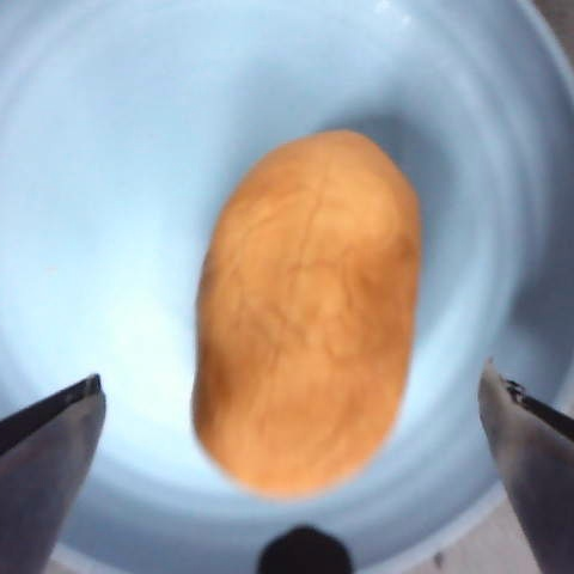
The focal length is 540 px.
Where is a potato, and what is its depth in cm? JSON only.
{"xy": [311, 311], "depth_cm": 10.9}
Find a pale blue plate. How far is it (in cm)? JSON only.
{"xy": [48, 179], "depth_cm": 16.2}
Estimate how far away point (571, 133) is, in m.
0.137
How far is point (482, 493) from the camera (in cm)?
15.5
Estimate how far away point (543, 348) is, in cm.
15.2
